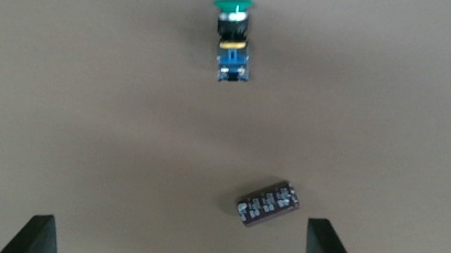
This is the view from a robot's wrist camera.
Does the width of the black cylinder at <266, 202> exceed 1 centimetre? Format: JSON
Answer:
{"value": true}
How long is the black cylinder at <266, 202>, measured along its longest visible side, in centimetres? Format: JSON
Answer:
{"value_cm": 6.5}
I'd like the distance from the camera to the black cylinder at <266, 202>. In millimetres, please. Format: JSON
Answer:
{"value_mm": 457}
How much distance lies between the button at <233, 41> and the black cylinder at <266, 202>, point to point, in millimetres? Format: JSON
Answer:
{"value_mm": 179}
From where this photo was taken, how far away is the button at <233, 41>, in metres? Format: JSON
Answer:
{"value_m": 0.410}
